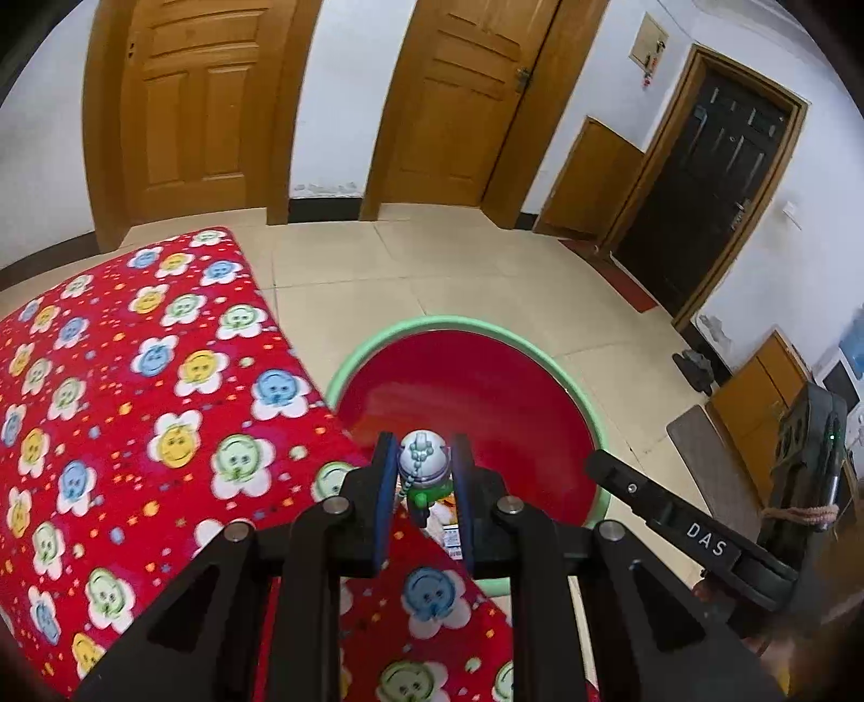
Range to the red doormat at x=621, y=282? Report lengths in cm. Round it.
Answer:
198
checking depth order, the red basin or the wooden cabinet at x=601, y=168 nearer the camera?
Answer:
red basin
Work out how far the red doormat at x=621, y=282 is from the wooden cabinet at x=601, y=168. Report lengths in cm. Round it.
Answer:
80
